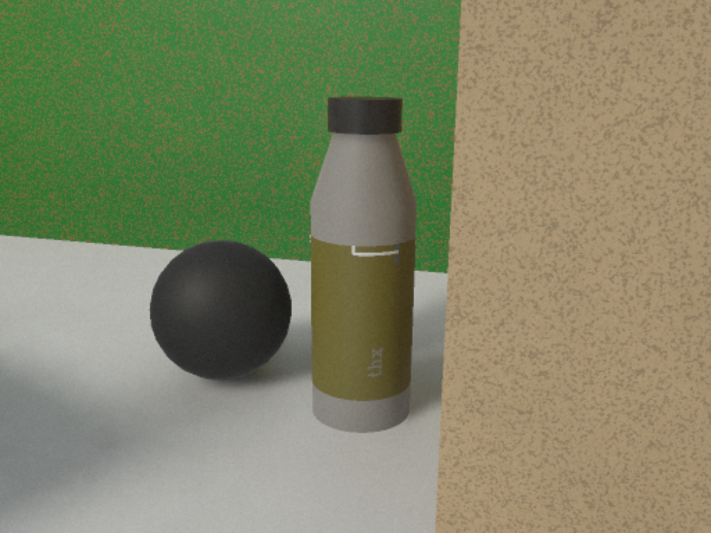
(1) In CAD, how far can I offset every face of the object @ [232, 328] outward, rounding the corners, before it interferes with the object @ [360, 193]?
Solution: 2.1 cm
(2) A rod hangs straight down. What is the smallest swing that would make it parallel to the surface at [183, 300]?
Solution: 26 degrees
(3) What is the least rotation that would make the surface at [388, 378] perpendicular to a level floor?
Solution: 0 degrees
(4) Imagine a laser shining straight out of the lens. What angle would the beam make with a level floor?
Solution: 16 degrees
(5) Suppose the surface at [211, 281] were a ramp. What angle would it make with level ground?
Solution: 49 degrees
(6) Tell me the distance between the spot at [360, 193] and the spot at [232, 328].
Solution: 8.9 cm
